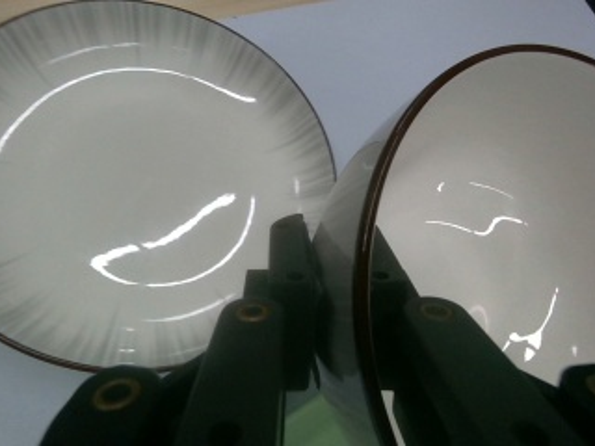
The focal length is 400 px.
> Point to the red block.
I can't answer that: there isn't a red block in the photo.
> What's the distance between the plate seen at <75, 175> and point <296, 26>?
approximately 17.1 cm
